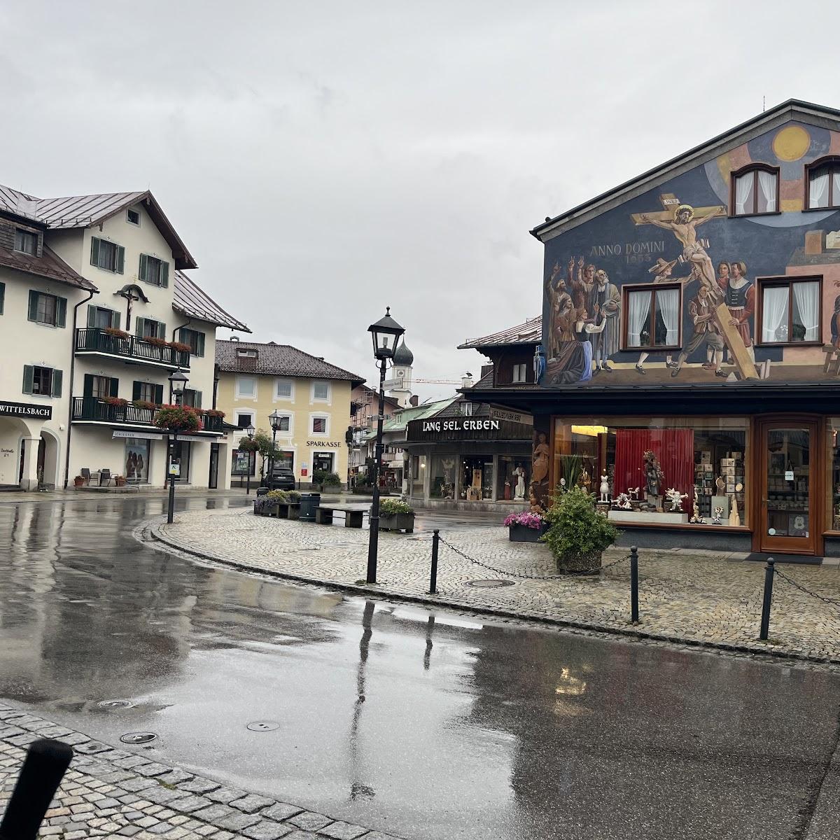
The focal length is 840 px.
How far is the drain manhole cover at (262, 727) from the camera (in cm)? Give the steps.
Edges: (246, 726), (279, 726)
Physical span ≈ 24.3 cm
Apparent span = 279 − 246 = 33 px
Distance = focal length × physical span ÷ apparent span = 840 × 24.3 ÷ 33 = 618.5 cm
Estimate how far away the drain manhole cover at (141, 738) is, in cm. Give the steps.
Edges: (120, 737), (157, 737)
Physical span ≈ 25.7 cm
Apparent span = 157 − 120 = 37 px
Distance = focal length × physical span ÷ apparent span = 840 × 25.7 ÷ 37 = 583.5 cm
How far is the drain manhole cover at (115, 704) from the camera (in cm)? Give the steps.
Edges: (97, 706), (133, 703)
Physical span ≈ 27.7 cm
Apparent span = √((133 − 97)² + (706 − 703)²) = 36 px
Distance = focal length × physical span ÷ apparent span = 840 × 27.7 ÷ 36 = 646.3 cm
